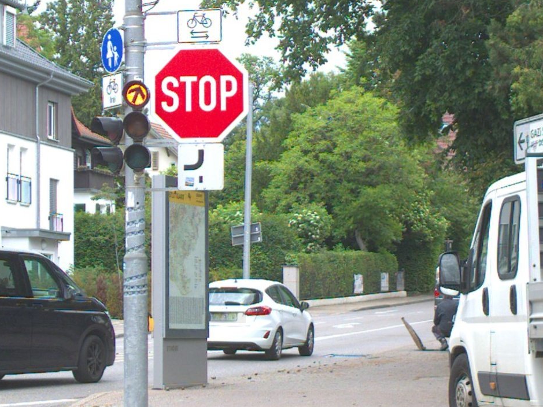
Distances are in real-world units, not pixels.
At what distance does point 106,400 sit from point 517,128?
30.5 feet

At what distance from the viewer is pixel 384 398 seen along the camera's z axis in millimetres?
21492

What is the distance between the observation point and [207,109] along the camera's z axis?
18.0 metres

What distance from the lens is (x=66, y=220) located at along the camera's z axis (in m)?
76.0

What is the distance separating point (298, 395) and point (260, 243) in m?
51.1

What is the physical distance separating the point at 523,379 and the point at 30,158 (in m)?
58.8

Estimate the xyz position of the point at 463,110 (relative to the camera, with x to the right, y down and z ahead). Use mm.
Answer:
(2960, -1425, 30871)

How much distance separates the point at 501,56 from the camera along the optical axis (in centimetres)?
2824

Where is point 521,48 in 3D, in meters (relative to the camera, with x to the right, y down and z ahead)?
(3.16, -1.95, 25.39)

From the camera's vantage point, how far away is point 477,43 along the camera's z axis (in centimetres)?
2798

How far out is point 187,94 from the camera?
1805 cm

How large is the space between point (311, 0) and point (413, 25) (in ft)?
5.79

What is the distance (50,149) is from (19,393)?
50.8 meters

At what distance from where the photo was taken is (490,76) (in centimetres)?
2827

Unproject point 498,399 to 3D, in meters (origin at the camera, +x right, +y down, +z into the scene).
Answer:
(1.83, 1.58, 16.18)

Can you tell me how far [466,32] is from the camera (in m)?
28.2

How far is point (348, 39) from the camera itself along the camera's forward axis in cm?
2967

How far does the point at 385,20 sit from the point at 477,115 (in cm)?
200
